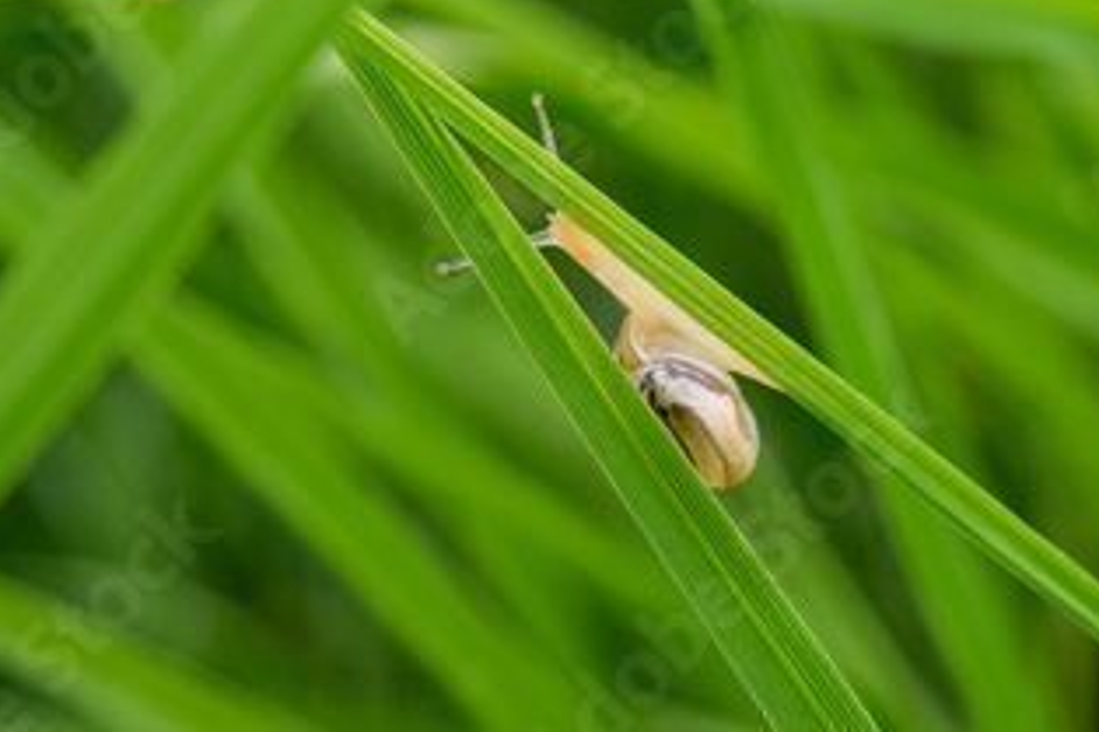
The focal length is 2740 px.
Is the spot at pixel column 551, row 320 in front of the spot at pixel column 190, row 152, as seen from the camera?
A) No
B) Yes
A
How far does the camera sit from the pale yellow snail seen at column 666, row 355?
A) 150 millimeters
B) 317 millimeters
A
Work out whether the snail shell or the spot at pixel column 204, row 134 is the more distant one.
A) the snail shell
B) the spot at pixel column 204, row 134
A
